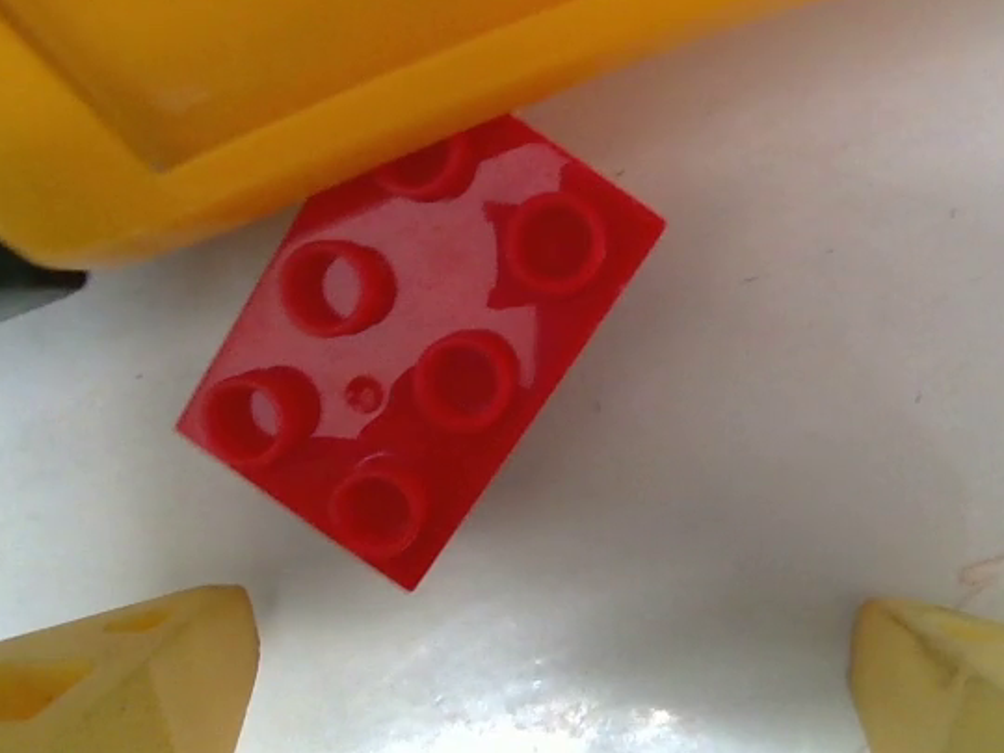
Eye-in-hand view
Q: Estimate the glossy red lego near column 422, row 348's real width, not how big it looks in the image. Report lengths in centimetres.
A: 3.1cm
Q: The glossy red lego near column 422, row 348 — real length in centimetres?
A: 4.7cm
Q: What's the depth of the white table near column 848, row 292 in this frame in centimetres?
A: 8.7cm
